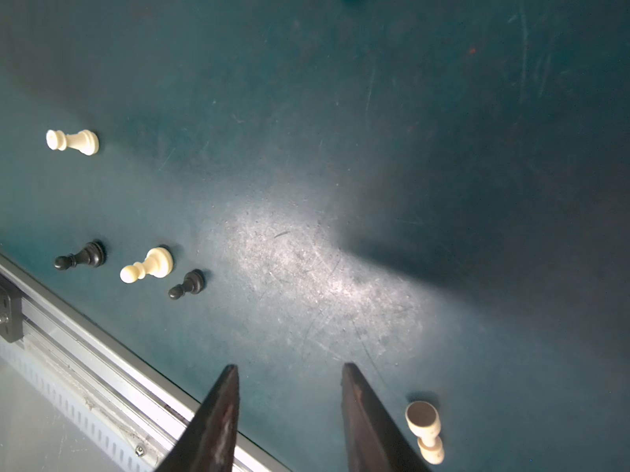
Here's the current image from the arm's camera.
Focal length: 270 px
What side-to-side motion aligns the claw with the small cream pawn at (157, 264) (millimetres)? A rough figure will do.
left 93 mm
